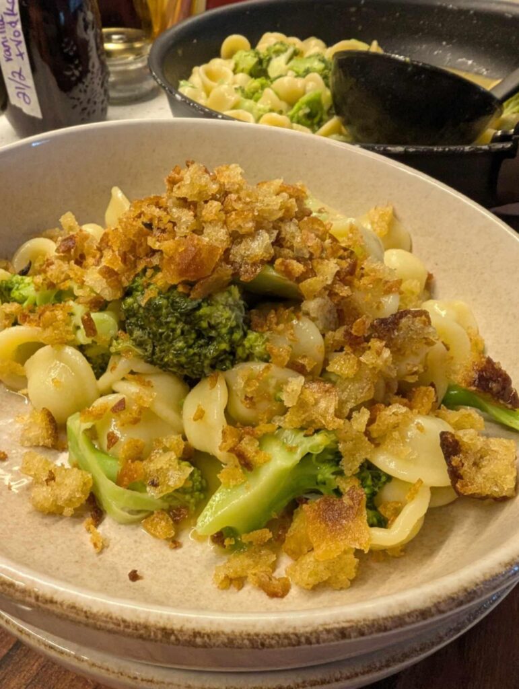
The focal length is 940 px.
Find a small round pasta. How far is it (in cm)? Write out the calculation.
Position in the image: (206, 416)
Edges: (206, 378), (206, 452)
Size in the image = 452 - 378 = 74 px
Actual size ~ 2.0 cm
Depth = focal length * actual size / size in the image = 940 * 2.0 / 74 = 25.4 cm
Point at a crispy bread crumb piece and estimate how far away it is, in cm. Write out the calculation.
Position in the image: (252, 572)
Edges: (218, 566), (288, 580)
Size in the image = sqrt((288 - 218)**2 + (580 - 566)**2) = 71 px
Actual size ~ 1.8 cm
Depth = focal length * actual size / size in the image = 940 * 1.8 / 71 = 23.8 cm
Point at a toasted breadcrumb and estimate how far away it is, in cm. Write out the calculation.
Position in the image: (480, 464)
Edges: (439, 436), (515, 488)
Size in the image = sqrt((515 - 439)**2 + (488 - 436)**2) = 92 px
Actual size ~ 2.4 cm
Depth = focal length * actual size / size in the image = 940 * 2.4 / 92 = 24.5 cm
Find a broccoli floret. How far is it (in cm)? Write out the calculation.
Position in the image: (188, 330)
Edges: (124, 320), (265, 342)
Size in the image = sqrt((265 - 124)**2 + (342 - 320)**2) = 143 px
Actual size ~ 3.8 cm
Depth = focal length * actual size / size in the image = 940 * 3.8 / 143 = 25.0 cm
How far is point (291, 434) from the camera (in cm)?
24.4
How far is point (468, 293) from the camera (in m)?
0.30
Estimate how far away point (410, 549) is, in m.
0.24
